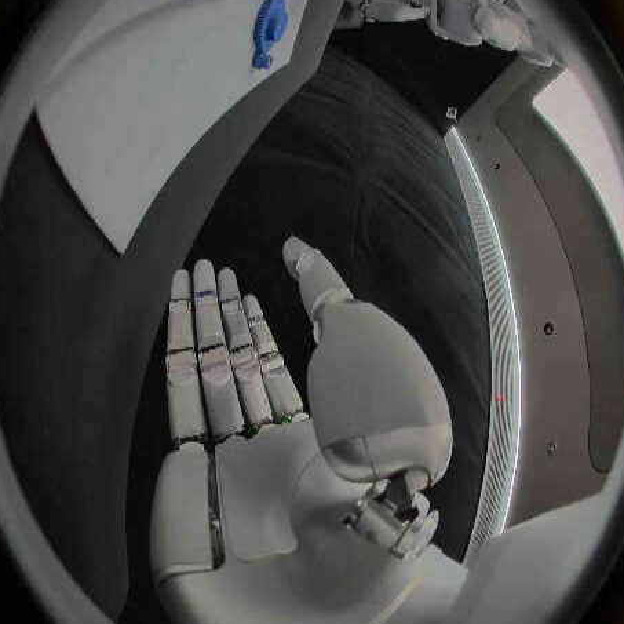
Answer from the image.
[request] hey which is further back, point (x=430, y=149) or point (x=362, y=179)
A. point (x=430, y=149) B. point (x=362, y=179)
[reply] A. point (x=430, y=149)
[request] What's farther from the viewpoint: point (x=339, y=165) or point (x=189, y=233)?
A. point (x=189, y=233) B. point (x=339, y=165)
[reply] B. point (x=339, y=165)
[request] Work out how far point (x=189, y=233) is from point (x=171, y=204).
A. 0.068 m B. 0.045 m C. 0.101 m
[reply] A. 0.068 m
